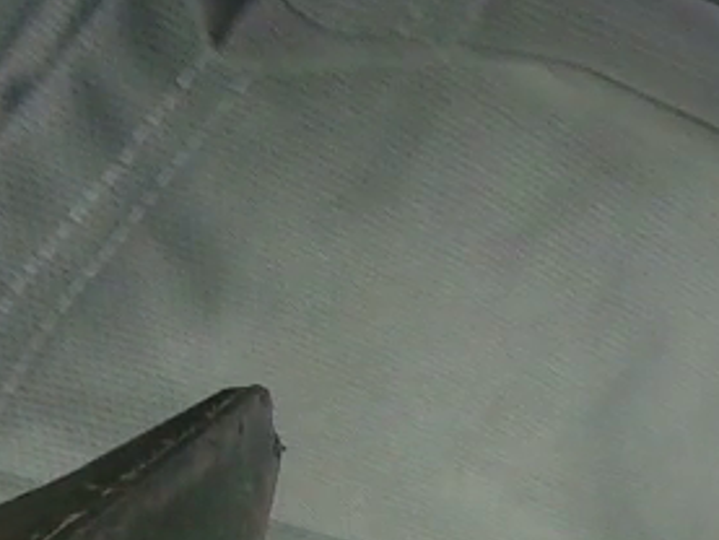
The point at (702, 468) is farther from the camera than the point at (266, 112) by 58 millimetres.
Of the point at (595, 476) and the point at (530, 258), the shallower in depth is the point at (530, 258).
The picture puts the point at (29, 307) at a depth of 169 millimetres.
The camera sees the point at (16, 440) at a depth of 183 millimetres.
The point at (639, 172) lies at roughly 169 millimetres from the camera.
